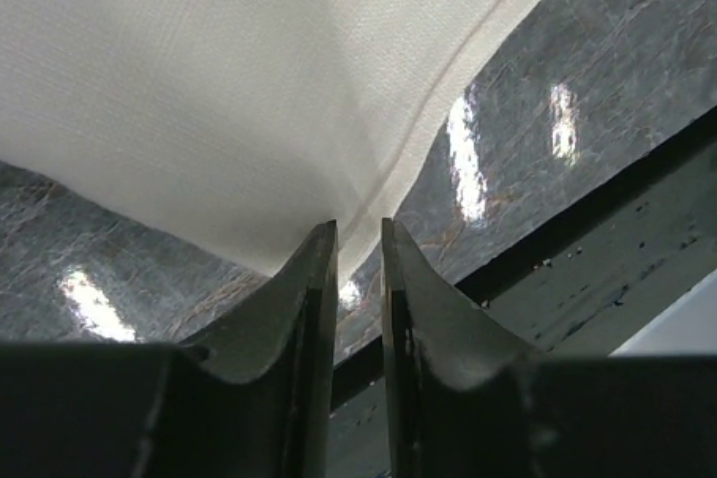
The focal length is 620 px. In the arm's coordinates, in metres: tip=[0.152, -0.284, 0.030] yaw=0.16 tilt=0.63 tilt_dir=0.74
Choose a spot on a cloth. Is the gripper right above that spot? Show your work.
Cloth: pixel (209, 3)
Spot straight below the gripper: (306, 184)
Offset right in the picture: about -0.022 m
Offset up in the picture: about 0.054 m
Picture right, in the arm's axes = (cos(yaw), sin(yaw)) = (cos(0.16), sin(0.16)) = (0.987, 0.159)
Picture up, in the arm's axes = (-sin(yaw), cos(yaw)) = (-0.159, 0.987)
Move = offset right * picture right + offset up * picture up = -0.022 * (0.987, 0.159) + 0.054 * (-0.159, 0.987) = (-0.030, 0.050) m
New position = tip + move = (0.152, -0.284) + (-0.030, 0.050) = (0.122, -0.234) m
Length of the move = sqrt((-0.030)^2 + 0.050^2) = 0.058 m
Lined up (within 0.02 m)? 0.058 >= 0.02, so no
